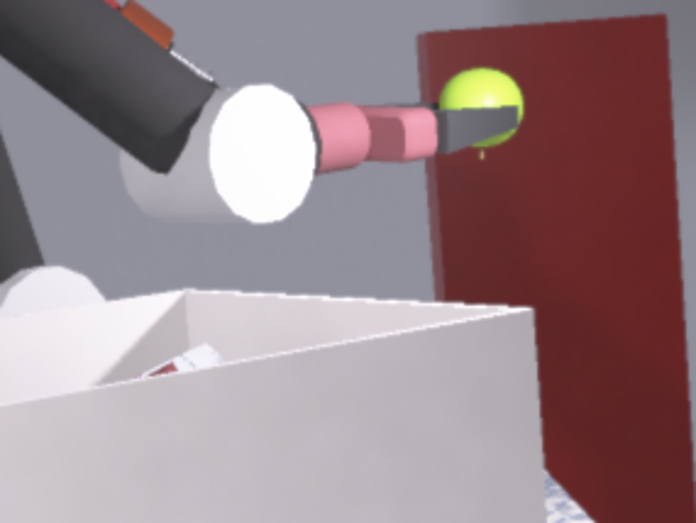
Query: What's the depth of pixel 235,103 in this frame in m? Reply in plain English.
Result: Depth: 1.34 m.
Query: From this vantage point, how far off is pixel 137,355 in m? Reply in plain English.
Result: Somewhere near 1.23 m.
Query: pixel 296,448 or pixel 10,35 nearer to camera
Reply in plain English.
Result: Pixel 296,448 is closer to the camera.
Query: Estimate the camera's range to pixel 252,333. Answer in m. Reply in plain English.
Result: The camera is 1.20 m from pixel 252,333.
